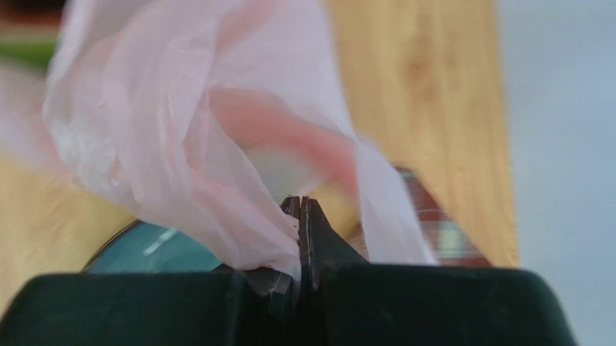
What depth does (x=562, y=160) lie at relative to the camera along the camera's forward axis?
454 millimetres

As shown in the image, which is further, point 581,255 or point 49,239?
point 581,255

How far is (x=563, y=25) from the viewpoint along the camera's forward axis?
1.395 feet

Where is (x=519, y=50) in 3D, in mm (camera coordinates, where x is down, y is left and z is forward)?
(-157, -271, 475)

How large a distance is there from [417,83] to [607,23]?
0.198 meters

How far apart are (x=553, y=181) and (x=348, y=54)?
0.303 meters

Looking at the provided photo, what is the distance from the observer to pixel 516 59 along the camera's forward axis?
480mm

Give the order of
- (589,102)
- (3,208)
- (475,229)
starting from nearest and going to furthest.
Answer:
(3,208)
(589,102)
(475,229)

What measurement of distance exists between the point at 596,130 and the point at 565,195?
0.285ft

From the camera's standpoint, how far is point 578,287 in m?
0.463

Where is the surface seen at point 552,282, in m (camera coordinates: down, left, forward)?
(0.143, -0.319, 0.491)

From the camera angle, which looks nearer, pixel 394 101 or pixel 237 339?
pixel 237 339

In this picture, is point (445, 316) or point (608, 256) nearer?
point (445, 316)

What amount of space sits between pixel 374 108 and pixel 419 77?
0.272 feet

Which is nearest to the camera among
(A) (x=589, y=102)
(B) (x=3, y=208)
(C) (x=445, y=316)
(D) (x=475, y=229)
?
(C) (x=445, y=316)

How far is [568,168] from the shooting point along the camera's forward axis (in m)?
0.449

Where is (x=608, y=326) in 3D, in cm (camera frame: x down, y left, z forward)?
(17.9, -35.1, 44.2)

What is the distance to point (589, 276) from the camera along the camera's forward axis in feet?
1.475

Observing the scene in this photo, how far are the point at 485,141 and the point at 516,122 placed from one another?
1.78 inches

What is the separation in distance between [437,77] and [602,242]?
0.268 metres

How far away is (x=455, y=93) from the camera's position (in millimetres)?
492

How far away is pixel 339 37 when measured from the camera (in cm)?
41.1

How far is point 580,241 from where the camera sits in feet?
1.481
